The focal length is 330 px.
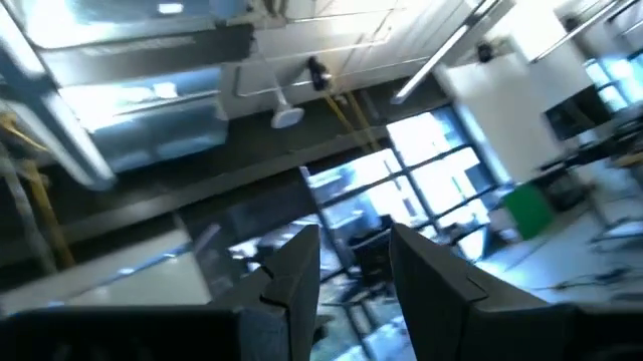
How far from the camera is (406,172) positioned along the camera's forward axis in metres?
4.01

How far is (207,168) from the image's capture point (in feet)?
11.28

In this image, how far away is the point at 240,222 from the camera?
11.296ft

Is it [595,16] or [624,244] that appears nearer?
[624,244]

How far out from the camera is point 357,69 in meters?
3.68

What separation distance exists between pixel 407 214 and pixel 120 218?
3.03 m

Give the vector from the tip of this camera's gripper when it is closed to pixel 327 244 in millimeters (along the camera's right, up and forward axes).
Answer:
(-18, -668, 3465)

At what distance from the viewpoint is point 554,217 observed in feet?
12.74

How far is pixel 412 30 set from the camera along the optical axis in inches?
136.90

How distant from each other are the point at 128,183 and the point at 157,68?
55.99 inches

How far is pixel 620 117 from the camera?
274.2 cm

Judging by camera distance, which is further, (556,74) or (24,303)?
(556,74)

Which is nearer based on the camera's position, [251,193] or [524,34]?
[251,193]

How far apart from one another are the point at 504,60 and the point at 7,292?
588.0 centimetres

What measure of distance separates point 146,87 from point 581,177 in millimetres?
4451

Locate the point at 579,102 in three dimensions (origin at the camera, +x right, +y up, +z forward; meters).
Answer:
(2.243, 0.703, 2.889)

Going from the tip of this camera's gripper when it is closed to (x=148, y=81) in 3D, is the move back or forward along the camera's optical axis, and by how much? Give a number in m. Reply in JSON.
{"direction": "forward", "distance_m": 2.271}

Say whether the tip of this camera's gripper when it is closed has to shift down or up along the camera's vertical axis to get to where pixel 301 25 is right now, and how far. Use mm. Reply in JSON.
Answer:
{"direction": "up", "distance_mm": 1357}

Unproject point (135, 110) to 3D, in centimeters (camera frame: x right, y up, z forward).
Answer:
(-150.9, 55.4, 254.1)

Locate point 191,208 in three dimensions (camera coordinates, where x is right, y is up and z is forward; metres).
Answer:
(-1.403, -0.275, 3.355)

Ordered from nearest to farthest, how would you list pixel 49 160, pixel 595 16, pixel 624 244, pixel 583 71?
pixel 624 244
pixel 49 160
pixel 595 16
pixel 583 71

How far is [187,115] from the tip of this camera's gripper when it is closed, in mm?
3023

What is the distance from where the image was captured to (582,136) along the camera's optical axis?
9.718 ft

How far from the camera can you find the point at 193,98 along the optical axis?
2.69 m

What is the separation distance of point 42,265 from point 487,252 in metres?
4.64

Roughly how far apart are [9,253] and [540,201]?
542.5 cm

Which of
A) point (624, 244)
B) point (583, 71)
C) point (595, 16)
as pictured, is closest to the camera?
point (624, 244)
